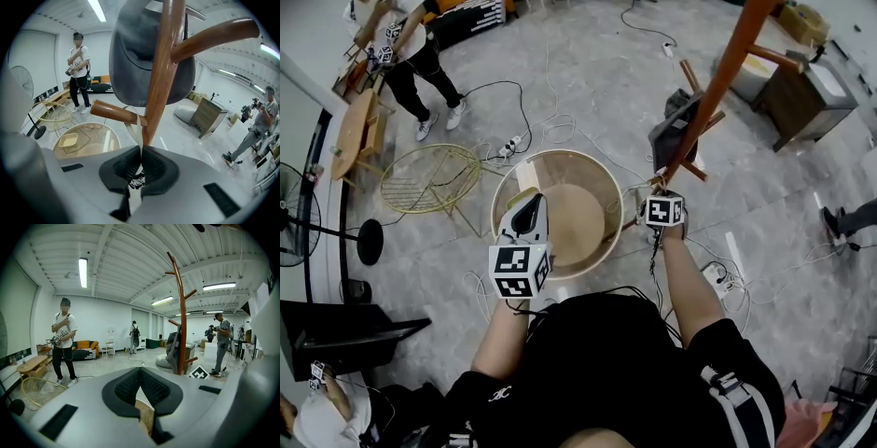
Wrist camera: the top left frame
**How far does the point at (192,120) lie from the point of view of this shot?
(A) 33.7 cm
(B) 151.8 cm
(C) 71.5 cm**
(B)

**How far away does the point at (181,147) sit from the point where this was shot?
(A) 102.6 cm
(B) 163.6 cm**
(A)

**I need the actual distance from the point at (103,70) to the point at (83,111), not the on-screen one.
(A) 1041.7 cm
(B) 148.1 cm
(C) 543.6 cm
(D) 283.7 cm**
(D)

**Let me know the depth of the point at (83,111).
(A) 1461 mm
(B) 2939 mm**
(A)

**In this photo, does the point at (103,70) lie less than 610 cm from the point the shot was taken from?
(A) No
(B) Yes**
(B)

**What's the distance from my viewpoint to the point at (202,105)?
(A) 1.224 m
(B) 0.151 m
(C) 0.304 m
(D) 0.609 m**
(A)

